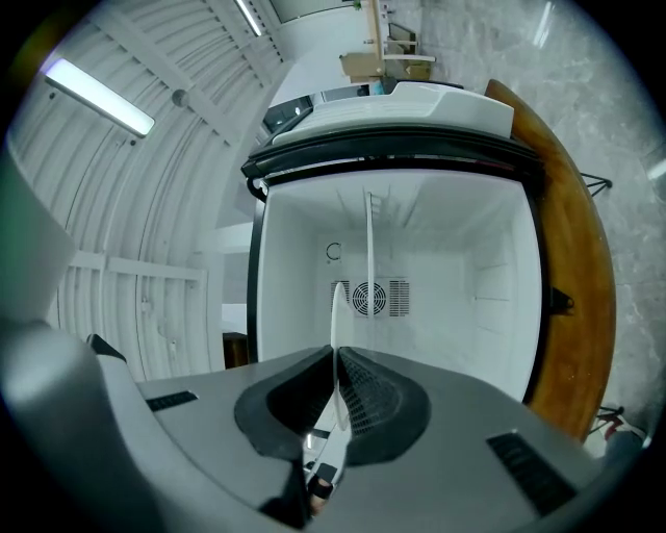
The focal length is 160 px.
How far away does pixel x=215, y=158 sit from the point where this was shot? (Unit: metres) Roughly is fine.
1.74

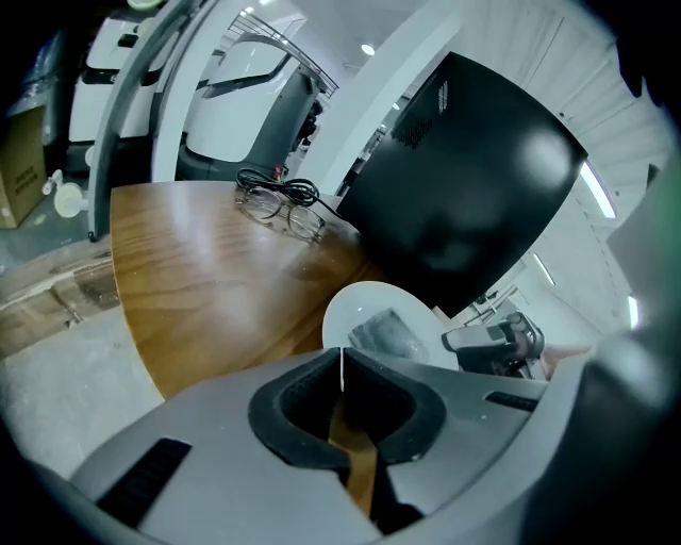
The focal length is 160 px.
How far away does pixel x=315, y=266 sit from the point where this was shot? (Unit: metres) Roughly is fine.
0.21

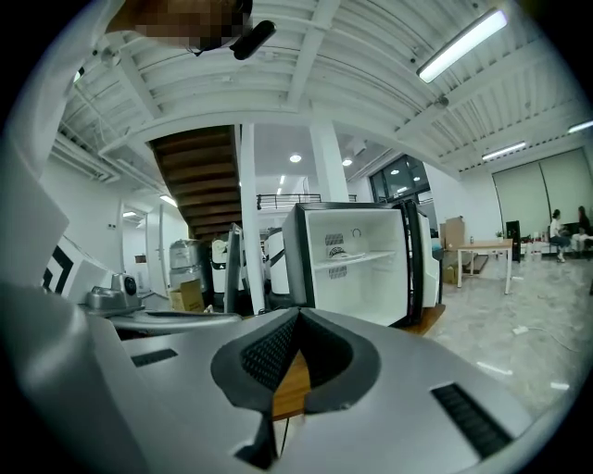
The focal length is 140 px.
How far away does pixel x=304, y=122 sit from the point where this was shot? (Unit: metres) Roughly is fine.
1.71

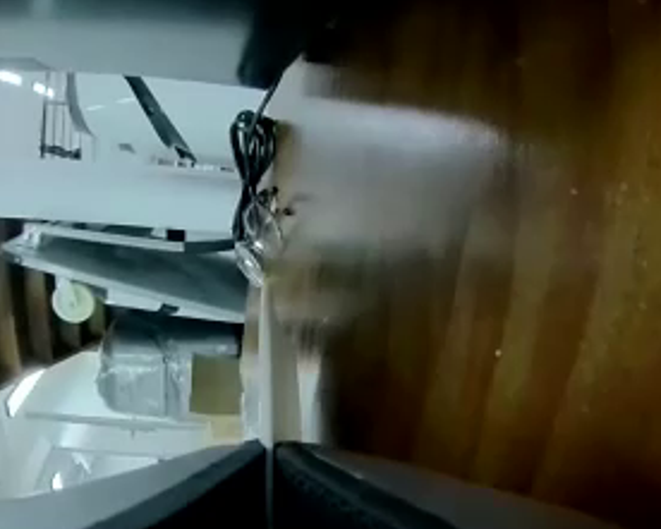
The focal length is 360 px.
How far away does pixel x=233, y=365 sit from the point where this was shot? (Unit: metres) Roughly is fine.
1.89

